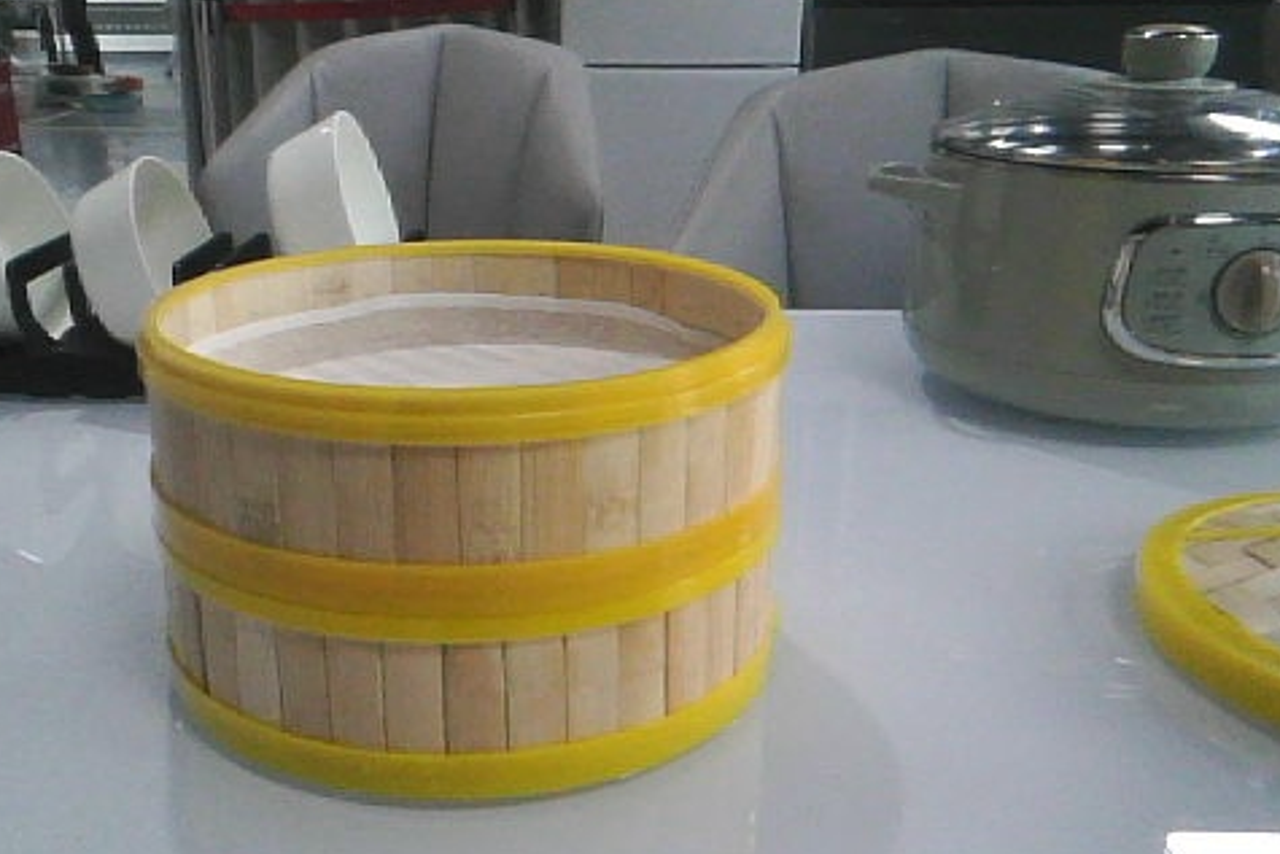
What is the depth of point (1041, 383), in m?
0.680
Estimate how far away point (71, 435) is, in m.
0.732
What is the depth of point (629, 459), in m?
0.376
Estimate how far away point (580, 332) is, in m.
0.552
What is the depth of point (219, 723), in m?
0.420
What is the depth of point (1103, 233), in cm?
64.5
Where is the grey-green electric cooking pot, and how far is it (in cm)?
(1073, 300), 65.9 cm
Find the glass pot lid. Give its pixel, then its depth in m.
(1168, 109), 0.699 m
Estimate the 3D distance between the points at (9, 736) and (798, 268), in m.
0.798
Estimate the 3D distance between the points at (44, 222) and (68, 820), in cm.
56.7
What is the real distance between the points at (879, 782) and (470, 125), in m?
1.298
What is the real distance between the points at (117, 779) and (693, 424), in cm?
21.3
